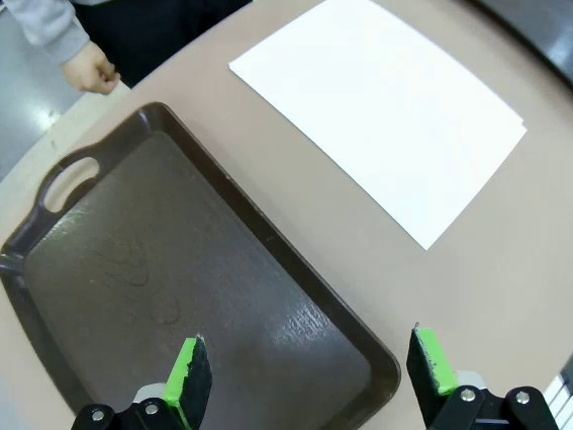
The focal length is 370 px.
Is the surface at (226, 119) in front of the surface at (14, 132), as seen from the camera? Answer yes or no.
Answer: Yes.
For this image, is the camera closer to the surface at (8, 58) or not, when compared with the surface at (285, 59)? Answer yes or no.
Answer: No.
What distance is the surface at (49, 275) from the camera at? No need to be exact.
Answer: 352 mm.
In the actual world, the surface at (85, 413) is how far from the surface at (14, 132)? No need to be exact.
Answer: 1988 mm.
